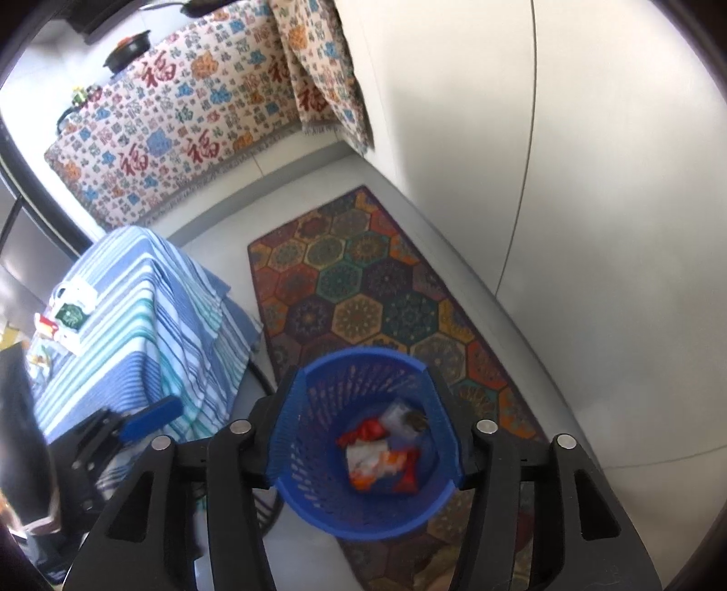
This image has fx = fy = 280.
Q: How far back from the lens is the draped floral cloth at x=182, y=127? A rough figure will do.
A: Roughly 65 centimeters.
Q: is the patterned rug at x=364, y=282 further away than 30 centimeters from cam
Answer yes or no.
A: Yes.
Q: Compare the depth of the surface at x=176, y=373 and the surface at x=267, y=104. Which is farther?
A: The surface at x=267, y=104.
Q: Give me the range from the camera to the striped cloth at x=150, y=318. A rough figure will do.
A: Roughly 22 centimeters.
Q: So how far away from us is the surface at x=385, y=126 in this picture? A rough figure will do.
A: Roughly 57 centimeters.
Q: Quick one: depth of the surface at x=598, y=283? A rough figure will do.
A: Roughly 23 centimeters.
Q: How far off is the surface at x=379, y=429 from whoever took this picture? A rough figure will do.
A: Roughly 50 centimeters.
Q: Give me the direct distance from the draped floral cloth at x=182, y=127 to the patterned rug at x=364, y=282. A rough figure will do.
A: Roughly 80 centimeters.
